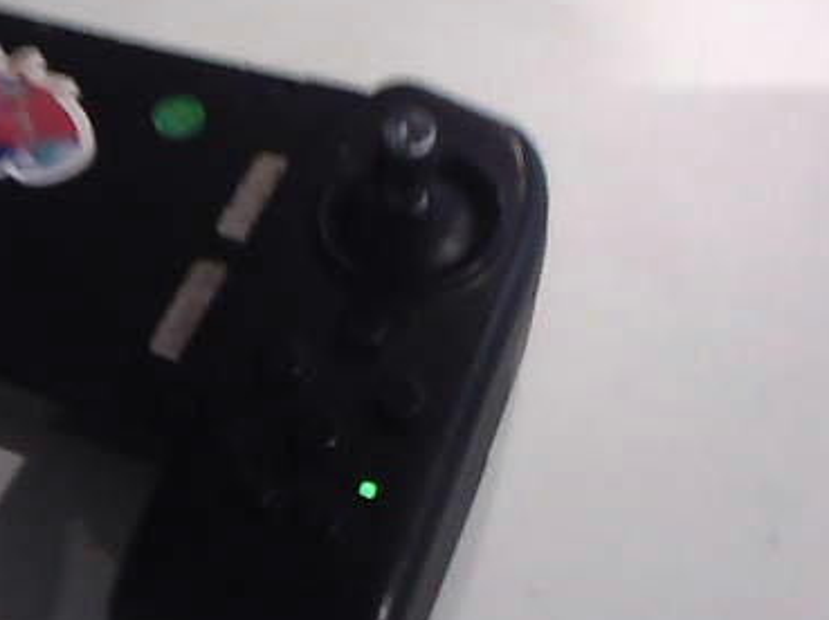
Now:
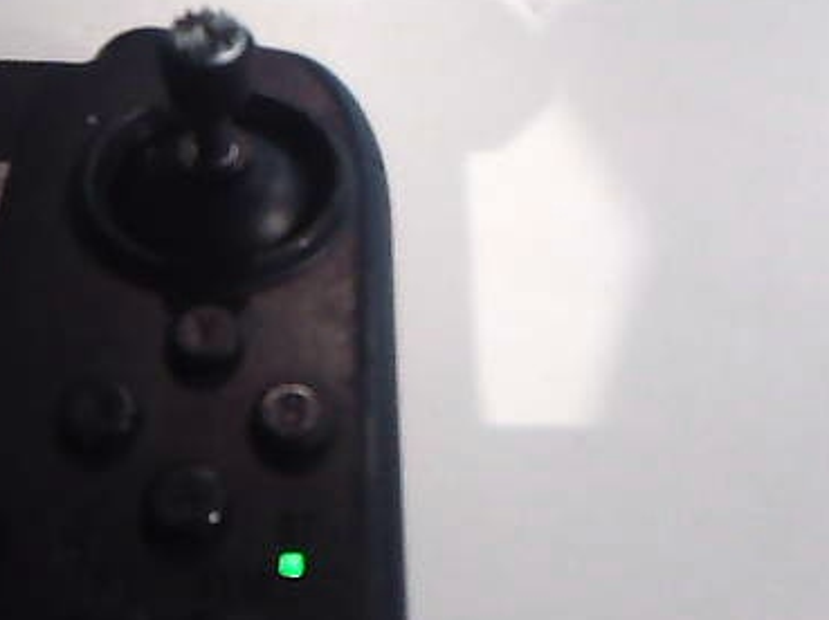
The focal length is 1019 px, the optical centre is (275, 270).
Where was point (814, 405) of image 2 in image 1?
out of view
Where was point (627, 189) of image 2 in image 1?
out of view
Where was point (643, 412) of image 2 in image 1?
out of view
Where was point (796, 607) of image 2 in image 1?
out of view
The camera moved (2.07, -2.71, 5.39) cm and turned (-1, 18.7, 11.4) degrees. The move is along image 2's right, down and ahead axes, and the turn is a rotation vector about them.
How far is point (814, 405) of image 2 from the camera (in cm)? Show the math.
In image 1: out of view, so can't triangulate
Depth by eye ≈ 14.5 cm
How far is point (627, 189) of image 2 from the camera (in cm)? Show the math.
In image 1: out of view, so can't triangulate
Depth by eye ≈ 16.5 cm
